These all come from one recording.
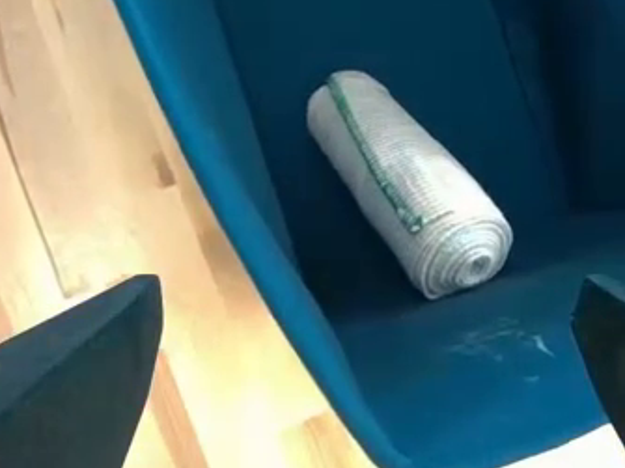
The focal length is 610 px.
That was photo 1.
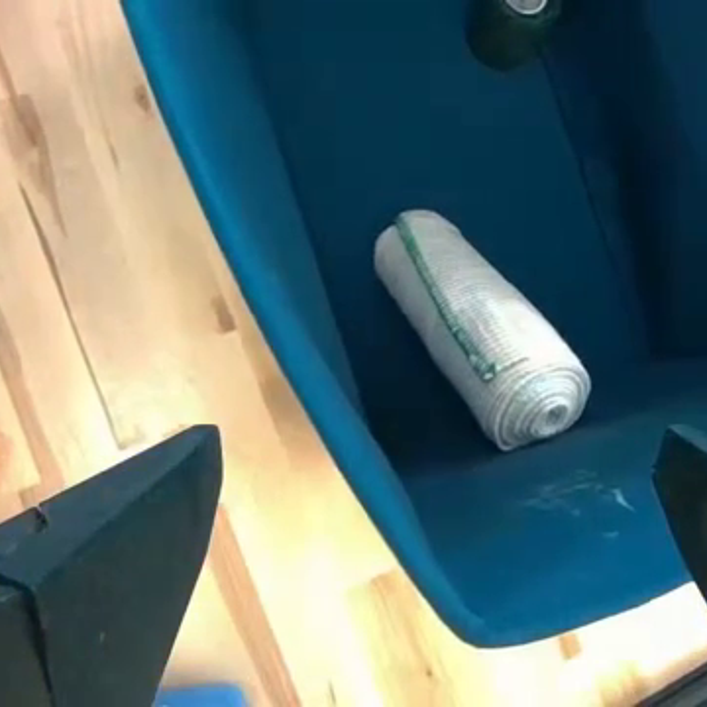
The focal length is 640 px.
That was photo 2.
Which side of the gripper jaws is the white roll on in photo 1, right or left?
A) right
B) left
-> A
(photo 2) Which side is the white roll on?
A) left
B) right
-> B
